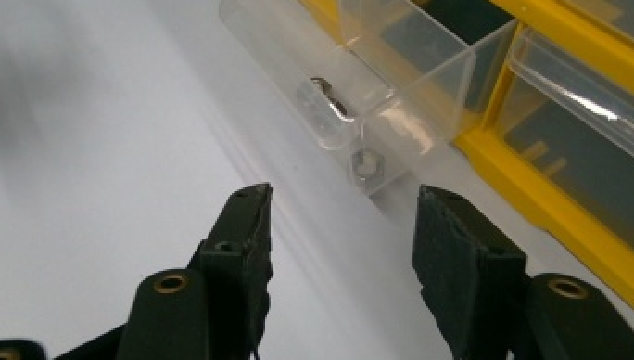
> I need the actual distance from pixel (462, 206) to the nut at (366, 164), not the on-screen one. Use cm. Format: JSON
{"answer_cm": 14.5}
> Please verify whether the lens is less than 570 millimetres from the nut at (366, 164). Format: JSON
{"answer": true}
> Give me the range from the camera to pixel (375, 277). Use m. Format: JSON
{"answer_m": 0.240}
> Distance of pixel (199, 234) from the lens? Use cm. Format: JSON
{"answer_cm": 27.2}
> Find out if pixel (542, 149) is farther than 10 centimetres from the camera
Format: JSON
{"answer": true}
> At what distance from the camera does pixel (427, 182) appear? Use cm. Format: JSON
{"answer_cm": 26.5}
